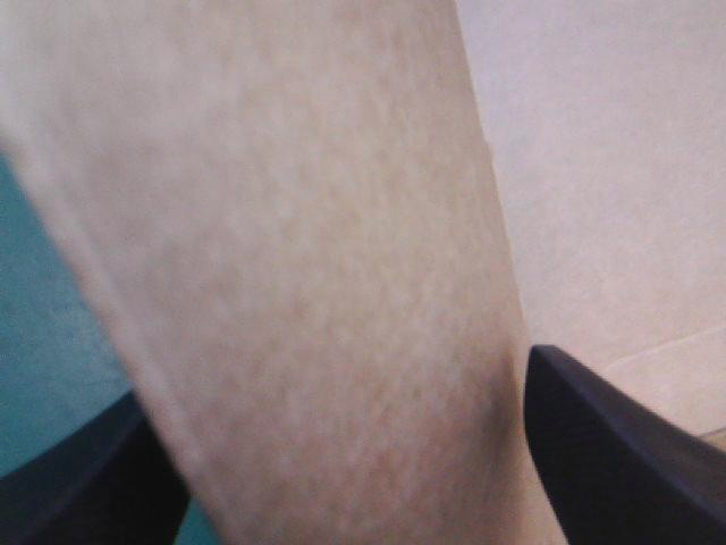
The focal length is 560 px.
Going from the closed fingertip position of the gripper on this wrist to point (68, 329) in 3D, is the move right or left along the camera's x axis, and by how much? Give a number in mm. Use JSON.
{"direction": "left", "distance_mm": 91}

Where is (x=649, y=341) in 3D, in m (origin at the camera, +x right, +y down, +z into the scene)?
(0.094, 0.031, 0.182)

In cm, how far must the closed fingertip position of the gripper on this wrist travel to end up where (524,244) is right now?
7.9

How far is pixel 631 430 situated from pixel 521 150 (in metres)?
0.10

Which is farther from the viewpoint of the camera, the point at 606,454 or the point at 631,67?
the point at 631,67

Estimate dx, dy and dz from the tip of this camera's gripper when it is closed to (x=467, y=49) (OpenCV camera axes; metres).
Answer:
(0.029, -0.086, 0.036)

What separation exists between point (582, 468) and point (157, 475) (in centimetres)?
7.1

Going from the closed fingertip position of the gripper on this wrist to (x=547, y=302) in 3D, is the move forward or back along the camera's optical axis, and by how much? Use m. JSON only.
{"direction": "forward", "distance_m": 0.058}

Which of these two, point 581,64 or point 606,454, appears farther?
point 581,64

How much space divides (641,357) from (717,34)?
0.10 meters

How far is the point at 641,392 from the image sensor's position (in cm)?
18.7

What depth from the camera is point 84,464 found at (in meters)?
0.08

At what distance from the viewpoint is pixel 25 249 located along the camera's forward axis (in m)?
0.17

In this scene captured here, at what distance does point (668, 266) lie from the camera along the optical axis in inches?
6.92

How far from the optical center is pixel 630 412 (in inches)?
3.49

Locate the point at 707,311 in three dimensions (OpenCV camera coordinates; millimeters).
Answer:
(111, 21, 180)

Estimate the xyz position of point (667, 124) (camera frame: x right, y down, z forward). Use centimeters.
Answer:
(8.9, -3.5, 16.4)

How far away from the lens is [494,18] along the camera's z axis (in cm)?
15.4

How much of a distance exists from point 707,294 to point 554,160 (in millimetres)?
67

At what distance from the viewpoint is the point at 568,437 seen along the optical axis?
9.8 cm

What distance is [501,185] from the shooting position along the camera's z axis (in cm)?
16.7

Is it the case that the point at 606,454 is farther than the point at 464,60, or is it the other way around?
the point at 464,60

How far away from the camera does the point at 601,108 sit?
0.532ft

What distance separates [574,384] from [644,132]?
0.326ft
